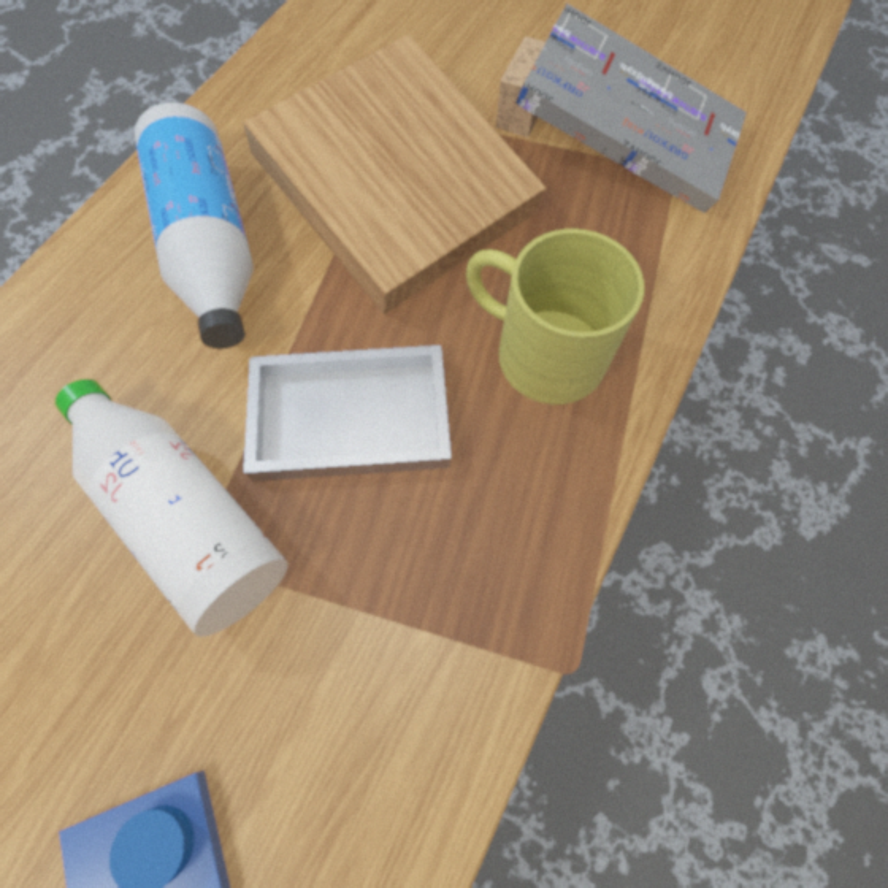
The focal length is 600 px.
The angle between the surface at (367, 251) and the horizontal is 11°.
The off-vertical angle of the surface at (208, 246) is 59°.
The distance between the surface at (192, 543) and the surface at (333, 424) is 13.1 centimeters.
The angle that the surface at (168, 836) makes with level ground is 0°.
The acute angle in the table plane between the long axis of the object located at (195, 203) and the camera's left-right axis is 72°.
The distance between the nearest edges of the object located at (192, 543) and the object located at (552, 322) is 19.8 centimeters.
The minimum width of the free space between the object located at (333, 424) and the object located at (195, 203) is 1.4 centimeters.
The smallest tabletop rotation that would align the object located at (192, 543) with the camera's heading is 45°.
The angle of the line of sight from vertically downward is 23°.
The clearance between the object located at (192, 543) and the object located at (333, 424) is 1.7 centimeters.
